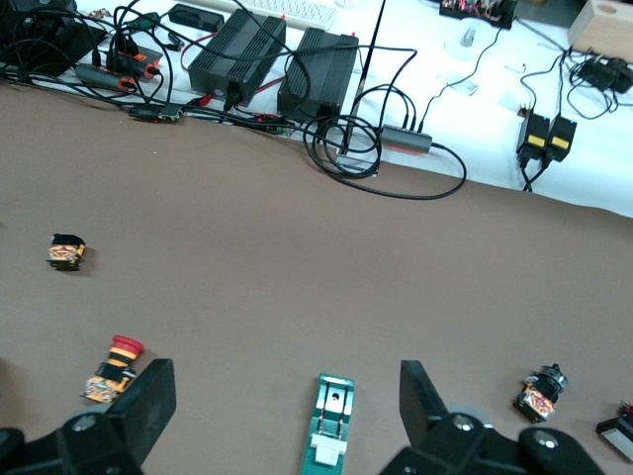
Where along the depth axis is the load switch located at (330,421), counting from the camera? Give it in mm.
Around 425 mm.
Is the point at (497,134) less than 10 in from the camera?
Nope
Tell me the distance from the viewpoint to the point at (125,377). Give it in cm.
The depth is 44.4 cm.
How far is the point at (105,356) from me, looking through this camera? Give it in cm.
About 47.2 cm from the camera.
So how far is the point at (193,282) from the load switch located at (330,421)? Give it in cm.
Straight line: 26.2 cm.
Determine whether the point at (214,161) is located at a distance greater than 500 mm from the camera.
Yep
